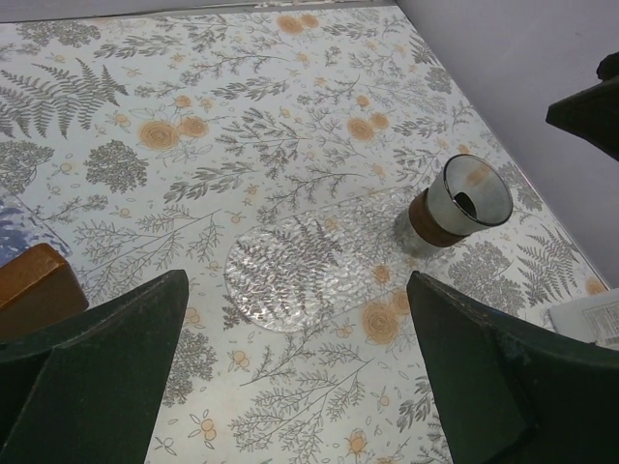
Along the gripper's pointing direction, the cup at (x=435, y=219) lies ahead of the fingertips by 18.0 centimeters.
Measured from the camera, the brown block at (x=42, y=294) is 19.6 centimeters away.
